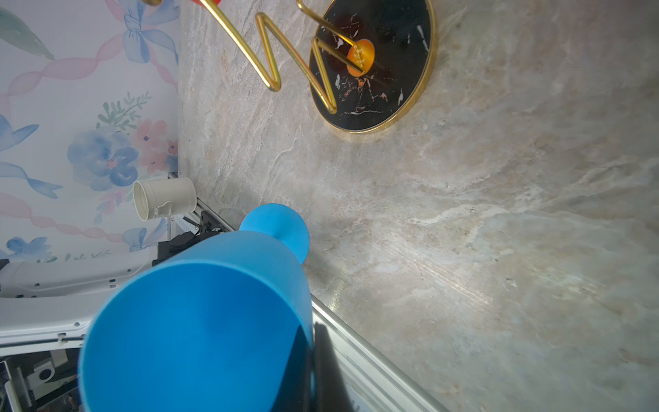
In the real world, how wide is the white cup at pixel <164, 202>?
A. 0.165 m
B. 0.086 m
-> B
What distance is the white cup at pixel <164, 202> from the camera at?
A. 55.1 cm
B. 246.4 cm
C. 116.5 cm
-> A
